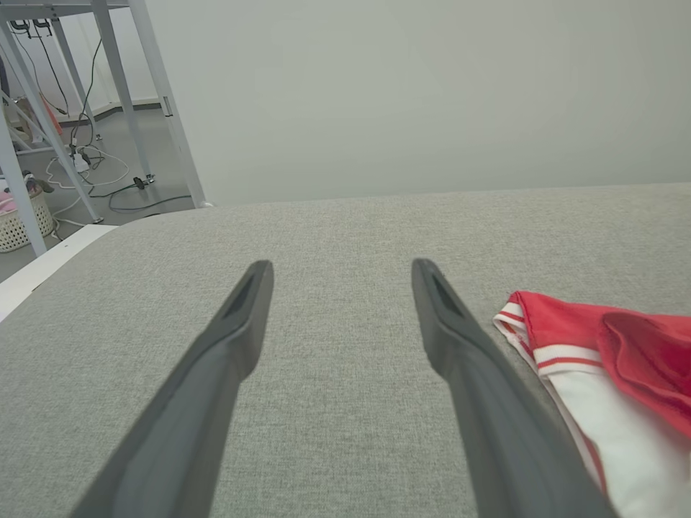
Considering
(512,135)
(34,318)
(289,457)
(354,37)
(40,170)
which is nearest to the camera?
(289,457)

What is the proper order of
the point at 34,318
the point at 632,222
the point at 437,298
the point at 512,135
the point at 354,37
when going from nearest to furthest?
the point at 437,298
the point at 34,318
the point at 632,222
the point at 354,37
the point at 512,135

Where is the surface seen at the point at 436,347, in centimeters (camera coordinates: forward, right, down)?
(8.9, 2.3, 2.2)

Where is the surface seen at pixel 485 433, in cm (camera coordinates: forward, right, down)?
(6.6, 2.6, 3.2)

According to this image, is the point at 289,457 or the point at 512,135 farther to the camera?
the point at 512,135

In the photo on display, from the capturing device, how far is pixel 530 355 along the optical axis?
224 mm

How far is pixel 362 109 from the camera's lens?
1.941 ft

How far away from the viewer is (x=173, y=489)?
0.052m

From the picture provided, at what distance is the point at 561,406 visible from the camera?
197 millimetres

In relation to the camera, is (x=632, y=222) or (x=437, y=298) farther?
(x=632, y=222)

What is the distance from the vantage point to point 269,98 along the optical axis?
591mm

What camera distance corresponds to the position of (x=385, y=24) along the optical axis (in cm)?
51.4

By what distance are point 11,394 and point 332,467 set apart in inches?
9.42

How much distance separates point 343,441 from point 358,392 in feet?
0.099

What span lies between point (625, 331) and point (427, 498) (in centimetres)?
13.7

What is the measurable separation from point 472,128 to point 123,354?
592 millimetres

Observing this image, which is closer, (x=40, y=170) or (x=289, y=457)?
(x=289, y=457)

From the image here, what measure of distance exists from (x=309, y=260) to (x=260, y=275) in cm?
23.0

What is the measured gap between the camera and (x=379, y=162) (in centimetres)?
64.6

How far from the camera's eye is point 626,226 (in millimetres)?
340

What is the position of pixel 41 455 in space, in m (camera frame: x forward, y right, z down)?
(0.198, -0.183, 0.119)

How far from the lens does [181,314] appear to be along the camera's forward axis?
283 mm

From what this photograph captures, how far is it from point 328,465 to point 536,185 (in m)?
0.632
